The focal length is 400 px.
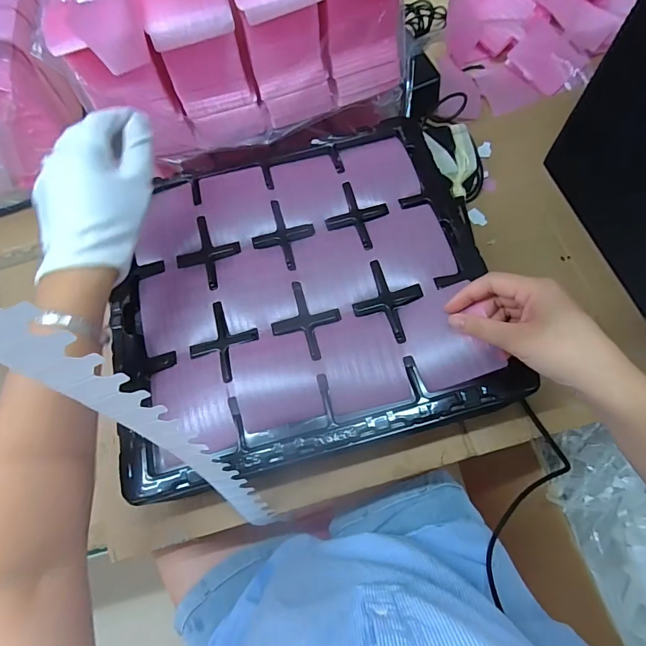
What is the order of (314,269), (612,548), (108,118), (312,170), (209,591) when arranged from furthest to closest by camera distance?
(612,548) > (209,591) > (312,170) > (314,269) > (108,118)

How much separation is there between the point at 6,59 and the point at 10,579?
20.32 inches

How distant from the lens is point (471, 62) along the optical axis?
23.89 inches

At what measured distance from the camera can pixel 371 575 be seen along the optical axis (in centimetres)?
38.7

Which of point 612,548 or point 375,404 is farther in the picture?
point 612,548

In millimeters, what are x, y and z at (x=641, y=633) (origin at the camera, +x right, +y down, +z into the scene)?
(463, 452, 582)

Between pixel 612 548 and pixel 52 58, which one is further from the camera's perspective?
pixel 612 548

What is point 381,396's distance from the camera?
14.19 inches

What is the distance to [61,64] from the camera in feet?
1.159

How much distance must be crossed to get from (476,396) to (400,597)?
179 mm

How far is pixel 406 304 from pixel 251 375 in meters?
0.162

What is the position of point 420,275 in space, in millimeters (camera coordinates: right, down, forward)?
(96, -47, 394)

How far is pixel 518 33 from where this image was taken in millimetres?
584

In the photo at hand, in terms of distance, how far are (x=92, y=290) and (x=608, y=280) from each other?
540 millimetres

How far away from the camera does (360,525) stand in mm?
522

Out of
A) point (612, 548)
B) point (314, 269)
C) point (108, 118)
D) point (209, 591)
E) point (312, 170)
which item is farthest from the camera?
point (612, 548)

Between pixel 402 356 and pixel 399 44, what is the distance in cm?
33.1

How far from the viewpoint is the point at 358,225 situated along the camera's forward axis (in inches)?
16.74

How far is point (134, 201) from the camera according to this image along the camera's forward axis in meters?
0.315

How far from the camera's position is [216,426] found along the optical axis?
0.349 m

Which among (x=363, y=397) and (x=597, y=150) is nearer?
(x=363, y=397)

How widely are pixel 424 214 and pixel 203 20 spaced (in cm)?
26.6

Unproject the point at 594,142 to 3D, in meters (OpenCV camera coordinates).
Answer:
(0.307, -0.204, 0.451)
